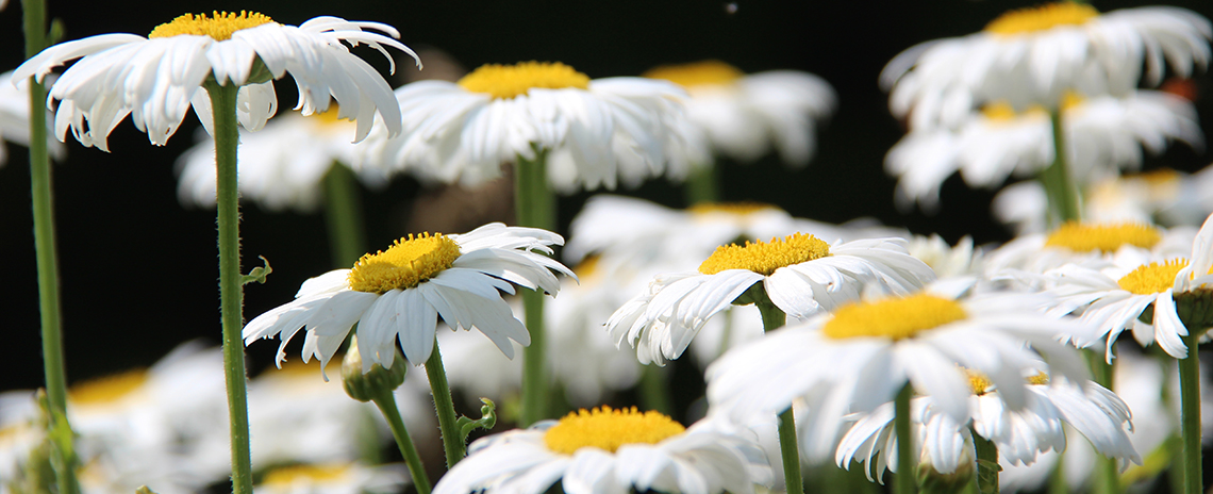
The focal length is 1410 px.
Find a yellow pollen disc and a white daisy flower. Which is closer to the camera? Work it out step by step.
Yellow pollen disc: pixel (893, 317), depth ≈ 23.5 cm
White daisy flower: pixel (214, 59), depth ≈ 27.6 cm
Comparison: 23.5 < 27.6
Closer: yellow pollen disc
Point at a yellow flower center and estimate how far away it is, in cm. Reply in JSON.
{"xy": [609, 430], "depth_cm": 26.0}
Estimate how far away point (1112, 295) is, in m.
0.301
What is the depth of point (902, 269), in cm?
30.1
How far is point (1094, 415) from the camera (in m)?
0.269
